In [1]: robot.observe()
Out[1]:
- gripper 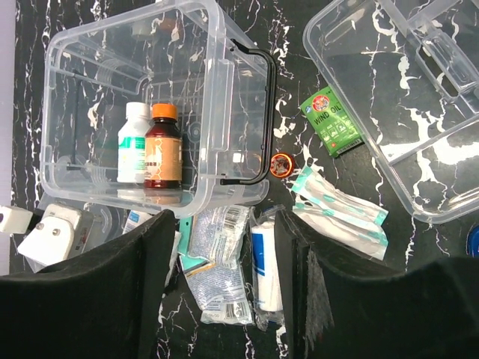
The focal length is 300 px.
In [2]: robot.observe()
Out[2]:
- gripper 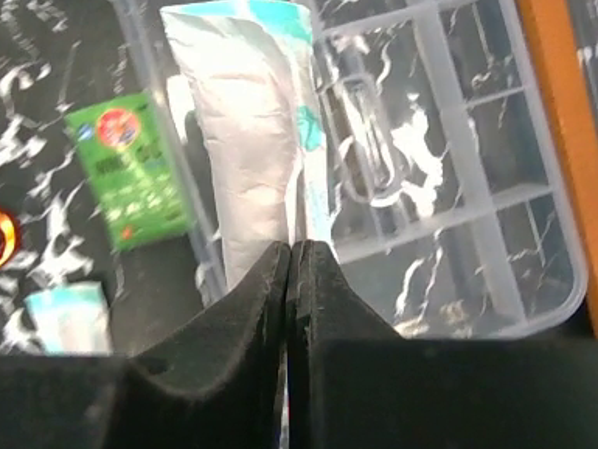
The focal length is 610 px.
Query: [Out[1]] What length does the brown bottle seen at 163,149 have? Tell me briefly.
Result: I'd say 9.8cm.
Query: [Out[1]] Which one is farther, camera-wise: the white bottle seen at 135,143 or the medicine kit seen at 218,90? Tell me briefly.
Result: Probably the white bottle.
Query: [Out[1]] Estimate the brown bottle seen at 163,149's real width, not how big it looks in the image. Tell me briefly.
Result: Around 4.2cm, I'd say.
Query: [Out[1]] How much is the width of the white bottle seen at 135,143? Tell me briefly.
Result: Best guess: 3.3cm.
